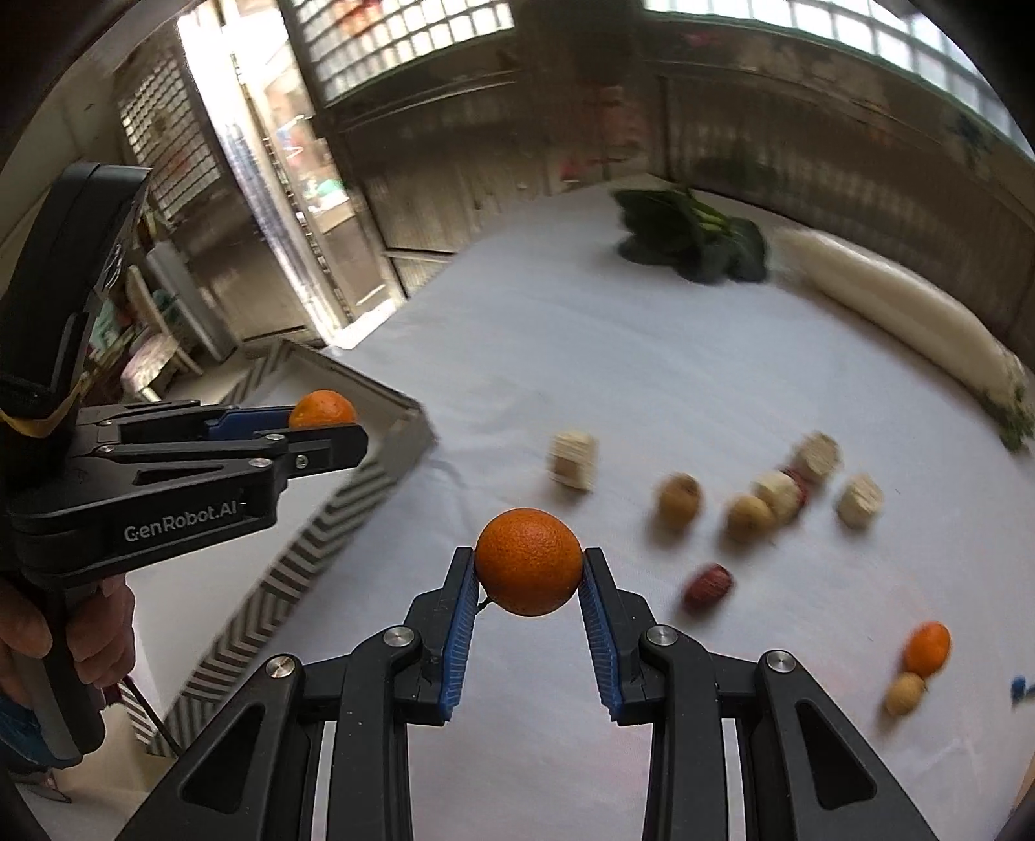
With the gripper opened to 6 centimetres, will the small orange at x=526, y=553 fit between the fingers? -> Yes.
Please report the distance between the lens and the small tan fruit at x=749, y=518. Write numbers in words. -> Seventeen centimetres.
